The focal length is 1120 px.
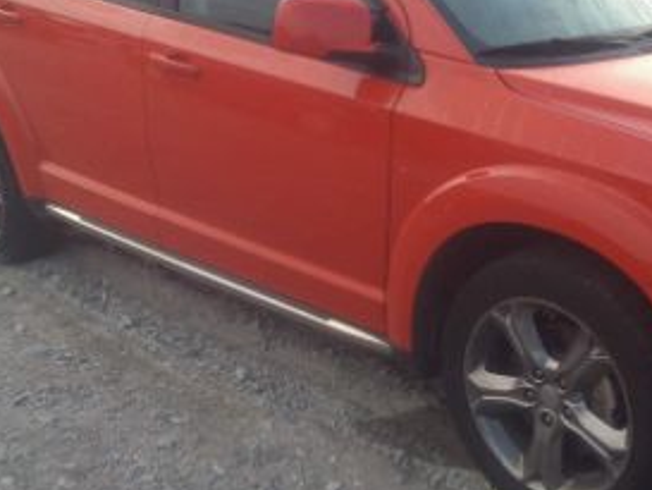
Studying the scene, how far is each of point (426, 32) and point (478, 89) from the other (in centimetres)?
26

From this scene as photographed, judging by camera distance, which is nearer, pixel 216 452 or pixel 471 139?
pixel 471 139

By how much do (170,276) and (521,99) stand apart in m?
2.47

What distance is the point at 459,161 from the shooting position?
117 inches

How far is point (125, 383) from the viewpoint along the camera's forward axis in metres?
4.05

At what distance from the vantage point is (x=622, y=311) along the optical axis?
2.67m

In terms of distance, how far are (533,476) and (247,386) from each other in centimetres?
125

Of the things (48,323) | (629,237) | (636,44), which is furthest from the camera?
(48,323)

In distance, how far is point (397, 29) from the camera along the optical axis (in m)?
3.14

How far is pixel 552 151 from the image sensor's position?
2.76 meters

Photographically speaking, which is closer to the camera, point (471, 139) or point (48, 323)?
point (471, 139)

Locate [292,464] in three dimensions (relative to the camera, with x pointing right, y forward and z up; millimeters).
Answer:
(-94, 3488, -664)

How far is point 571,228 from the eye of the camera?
2708 millimetres

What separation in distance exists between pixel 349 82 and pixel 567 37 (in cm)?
65

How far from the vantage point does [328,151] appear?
3.32 m

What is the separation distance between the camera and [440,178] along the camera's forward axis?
9.90 feet

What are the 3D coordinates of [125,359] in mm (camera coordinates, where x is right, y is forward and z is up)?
(-715, 4237, -411)

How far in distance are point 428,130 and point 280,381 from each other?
1327 mm

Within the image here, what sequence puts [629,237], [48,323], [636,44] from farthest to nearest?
1. [48,323]
2. [636,44]
3. [629,237]

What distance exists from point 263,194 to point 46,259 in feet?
6.29

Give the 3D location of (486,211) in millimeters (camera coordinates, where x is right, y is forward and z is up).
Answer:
(417, 2894, 86)

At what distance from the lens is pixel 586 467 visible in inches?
119

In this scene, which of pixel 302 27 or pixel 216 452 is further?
pixel 216 452
